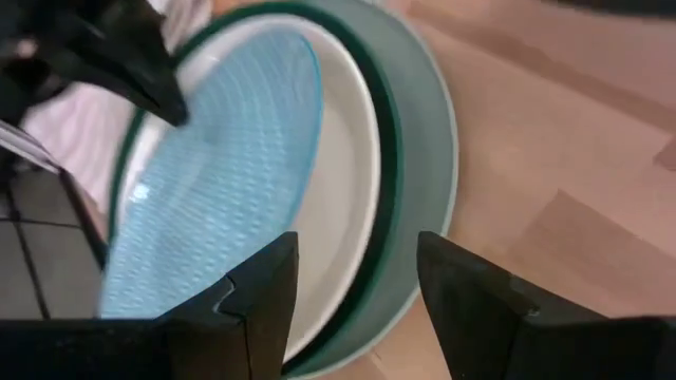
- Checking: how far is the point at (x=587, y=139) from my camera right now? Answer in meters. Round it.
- approx. 0.16 metres
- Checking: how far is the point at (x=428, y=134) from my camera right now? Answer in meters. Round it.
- approx. 0.19 metres
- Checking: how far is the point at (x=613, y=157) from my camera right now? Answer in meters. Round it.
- approx. 0.15 metres
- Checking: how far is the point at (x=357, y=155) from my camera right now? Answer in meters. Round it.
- approx. 0.20 metres
